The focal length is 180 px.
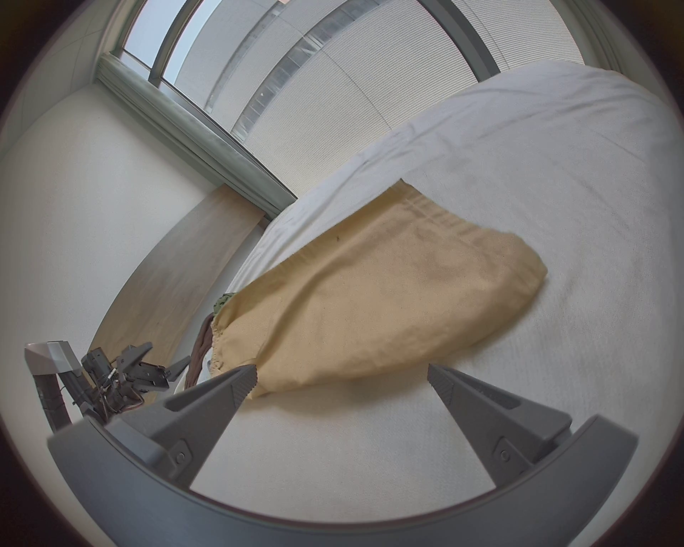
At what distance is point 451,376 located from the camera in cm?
6.8

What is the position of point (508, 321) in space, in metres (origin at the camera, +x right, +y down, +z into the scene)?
(0.106, 0.030, 0.090)

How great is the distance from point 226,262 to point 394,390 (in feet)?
3.733

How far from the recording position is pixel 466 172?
199 millimetres

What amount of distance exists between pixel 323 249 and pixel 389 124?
38.55 inches

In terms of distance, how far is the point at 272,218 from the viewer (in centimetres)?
132.0

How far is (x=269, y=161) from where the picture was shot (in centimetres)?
111.6

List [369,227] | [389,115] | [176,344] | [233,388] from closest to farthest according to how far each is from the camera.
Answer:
1. [233,388]
2. [369,227]
3. [176,344]
4. [389,115]

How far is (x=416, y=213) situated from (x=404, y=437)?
226 mm

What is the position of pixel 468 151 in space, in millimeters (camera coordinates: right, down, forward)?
(199, -192, 220)

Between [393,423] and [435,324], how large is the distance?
76mm

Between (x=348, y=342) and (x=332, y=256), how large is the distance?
127mm

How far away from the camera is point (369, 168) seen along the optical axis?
491mm

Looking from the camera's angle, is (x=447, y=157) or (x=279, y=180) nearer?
(x=447, y=157)

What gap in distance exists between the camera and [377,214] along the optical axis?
26.2 cm

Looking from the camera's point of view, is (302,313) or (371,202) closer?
(302,313)

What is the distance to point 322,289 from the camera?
0.223 metres

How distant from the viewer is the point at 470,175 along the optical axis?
19.0 centimetres

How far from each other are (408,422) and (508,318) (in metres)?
0.093

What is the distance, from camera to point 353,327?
0.150 m

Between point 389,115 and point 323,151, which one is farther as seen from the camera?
point 323,151

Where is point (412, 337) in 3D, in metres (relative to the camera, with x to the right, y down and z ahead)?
(0.046, 0.040, 0.110)

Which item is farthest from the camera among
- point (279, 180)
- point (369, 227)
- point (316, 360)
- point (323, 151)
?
point (279, 180)
